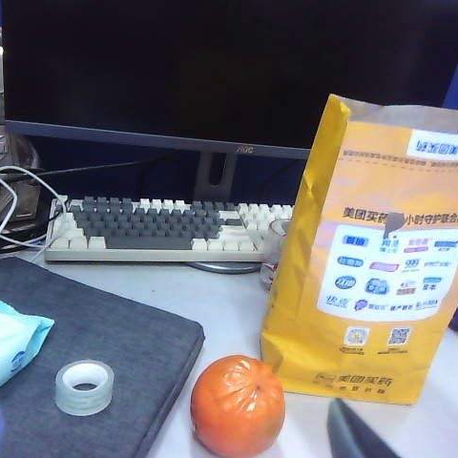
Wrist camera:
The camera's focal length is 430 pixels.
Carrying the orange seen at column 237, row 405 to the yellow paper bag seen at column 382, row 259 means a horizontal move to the right in the frame.
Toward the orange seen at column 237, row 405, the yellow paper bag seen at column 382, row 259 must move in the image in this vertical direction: down.
